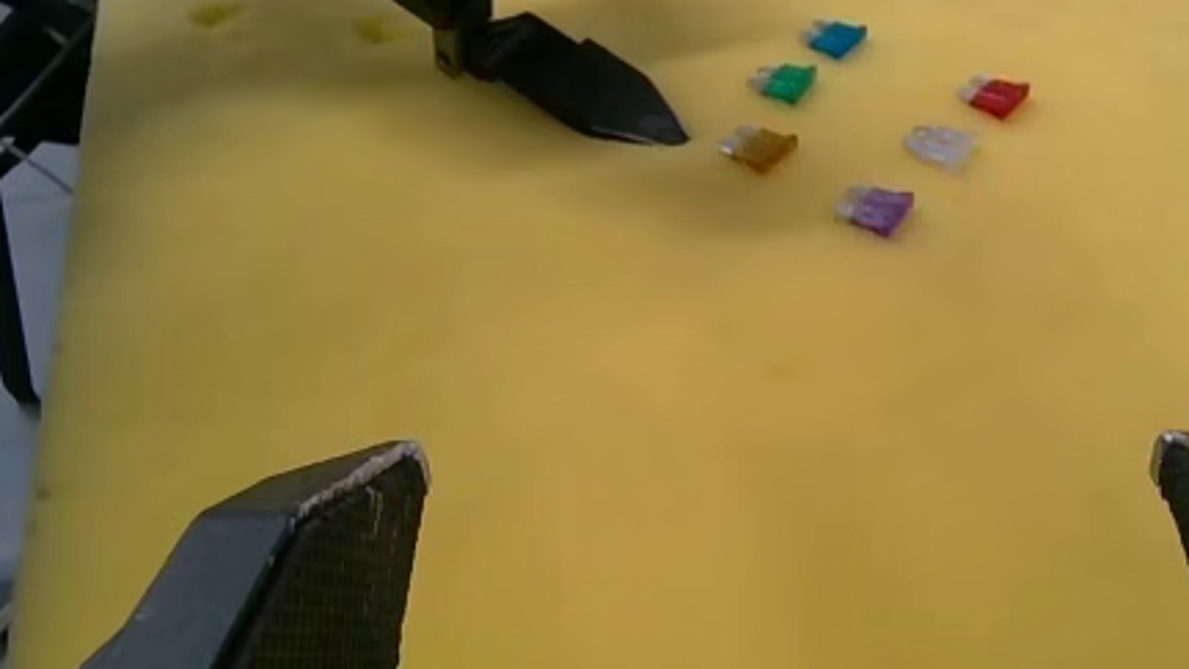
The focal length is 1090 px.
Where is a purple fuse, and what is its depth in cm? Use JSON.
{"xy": [871, 207], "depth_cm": 30.1}
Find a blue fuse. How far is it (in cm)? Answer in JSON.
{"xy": [835, 39], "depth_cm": 36.6}
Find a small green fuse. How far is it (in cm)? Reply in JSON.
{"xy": [785, 83], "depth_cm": 34.4}
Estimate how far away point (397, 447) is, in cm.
9.6
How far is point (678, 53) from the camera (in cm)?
35.7
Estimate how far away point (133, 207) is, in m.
0.298
